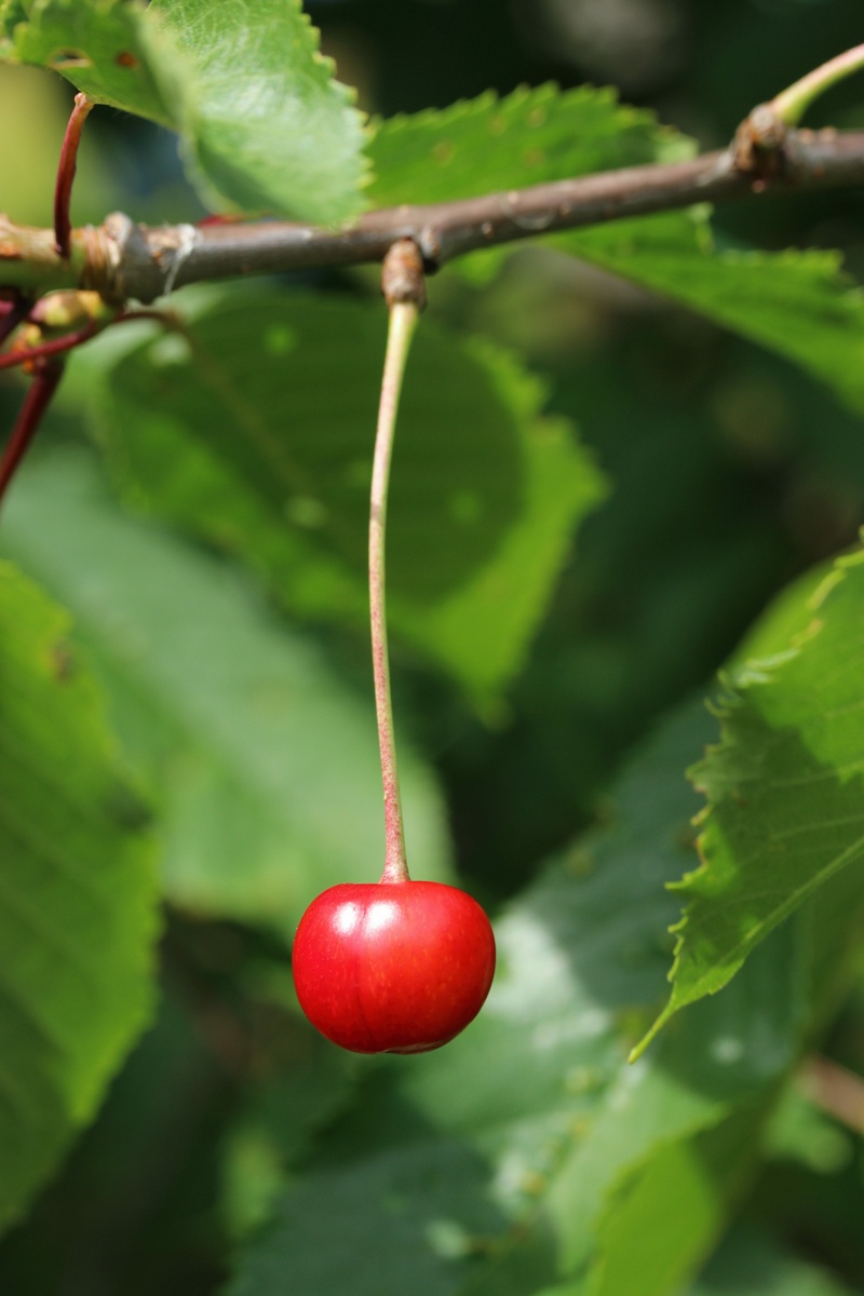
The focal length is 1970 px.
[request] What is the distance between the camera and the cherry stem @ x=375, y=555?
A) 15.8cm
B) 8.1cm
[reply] A
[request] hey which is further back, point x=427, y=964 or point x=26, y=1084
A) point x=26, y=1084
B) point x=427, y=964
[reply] A
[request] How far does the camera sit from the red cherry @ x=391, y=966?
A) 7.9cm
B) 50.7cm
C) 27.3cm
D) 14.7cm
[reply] D
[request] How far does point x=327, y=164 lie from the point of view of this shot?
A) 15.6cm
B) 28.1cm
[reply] A
